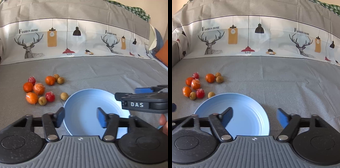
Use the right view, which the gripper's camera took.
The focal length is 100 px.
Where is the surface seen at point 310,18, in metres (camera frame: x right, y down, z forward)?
(0.392, -0.470, 0.492)

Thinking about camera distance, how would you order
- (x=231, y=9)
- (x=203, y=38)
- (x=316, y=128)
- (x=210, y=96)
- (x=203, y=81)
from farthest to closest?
(x=203, y=38), (x=231, y=9), (x=203, y=81), (x=210, y=96), (x=316, y=128)

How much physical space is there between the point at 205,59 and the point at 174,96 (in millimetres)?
285

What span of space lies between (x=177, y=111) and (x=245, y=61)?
38.0 centimetres

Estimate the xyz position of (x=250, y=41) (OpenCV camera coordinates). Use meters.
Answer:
(-0.031, -0.273, 0.573)

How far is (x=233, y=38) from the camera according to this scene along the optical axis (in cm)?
56.1

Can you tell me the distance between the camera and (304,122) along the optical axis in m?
0.080

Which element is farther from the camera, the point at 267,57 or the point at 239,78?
the point at 267,57

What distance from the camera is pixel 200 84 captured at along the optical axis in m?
0.338

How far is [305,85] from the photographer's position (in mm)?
361

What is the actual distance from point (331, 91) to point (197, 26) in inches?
34.01

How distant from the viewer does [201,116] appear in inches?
8.86

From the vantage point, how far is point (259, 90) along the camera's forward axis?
33.5cm

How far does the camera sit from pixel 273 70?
424mm

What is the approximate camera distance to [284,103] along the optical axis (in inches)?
11.61

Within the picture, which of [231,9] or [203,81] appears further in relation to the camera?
[231,9]

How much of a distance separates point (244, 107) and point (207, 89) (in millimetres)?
160

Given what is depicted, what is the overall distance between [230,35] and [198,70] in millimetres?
306

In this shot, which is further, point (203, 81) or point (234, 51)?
point (234, 51)

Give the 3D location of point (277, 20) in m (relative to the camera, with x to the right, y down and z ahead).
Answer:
(0.139, -0.406, 0.515)

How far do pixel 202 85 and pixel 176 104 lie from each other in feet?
0.425

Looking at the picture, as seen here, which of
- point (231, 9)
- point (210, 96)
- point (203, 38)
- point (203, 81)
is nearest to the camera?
point (210, 96)

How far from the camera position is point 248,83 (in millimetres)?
358
